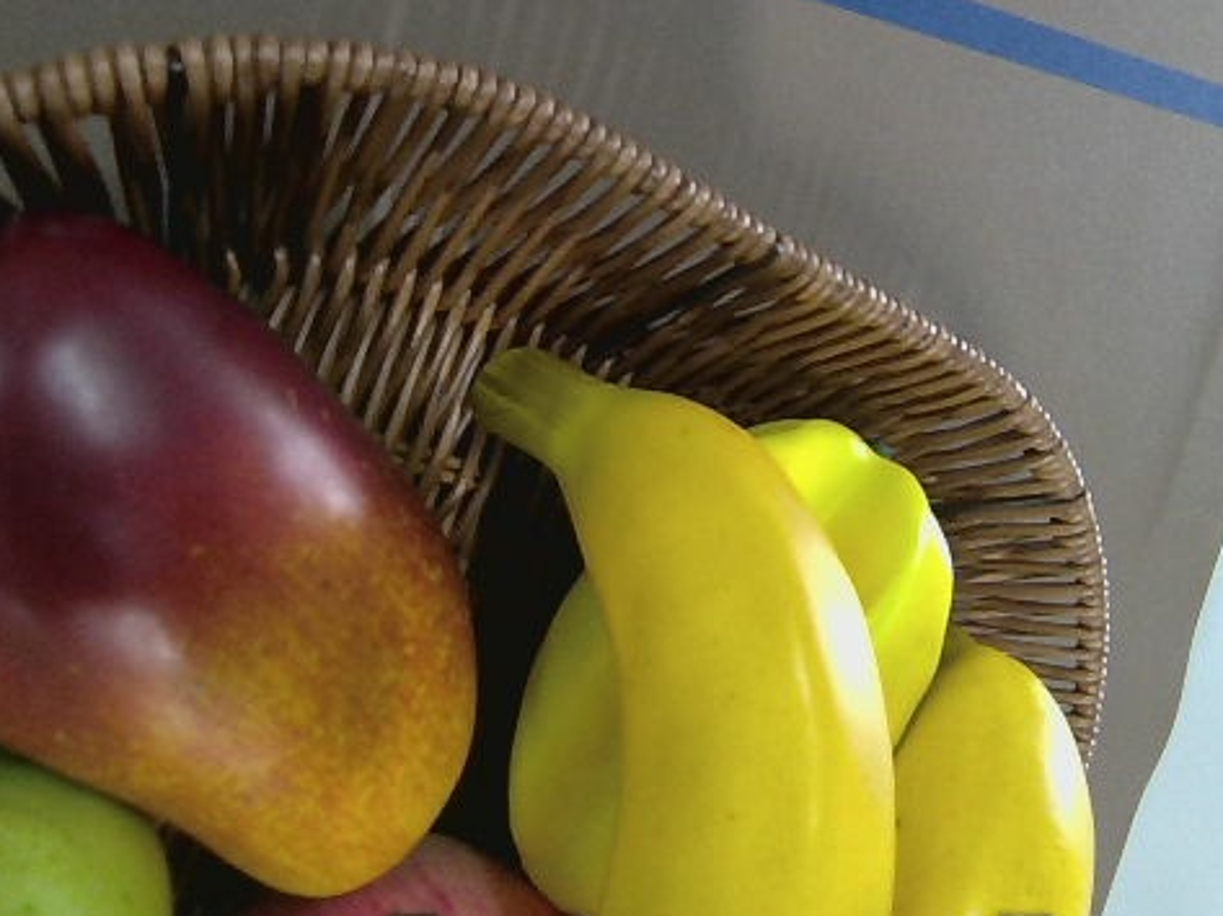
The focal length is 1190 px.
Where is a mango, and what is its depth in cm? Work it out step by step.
Pixel: (122, 544)
Endpoints: (14, 749), (298, 361)
Size in the image = sqrt((298 - 14)^2 + (749 - 361)^2) = 481 px
Real size ≈ 6.3 cm
Distance from the camera = focal length * real size / size in the image = 1190 * 6.3 / 481 = 15.6 cm
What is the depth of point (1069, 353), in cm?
31.2
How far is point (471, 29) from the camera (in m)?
0.219
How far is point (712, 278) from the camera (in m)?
0.215
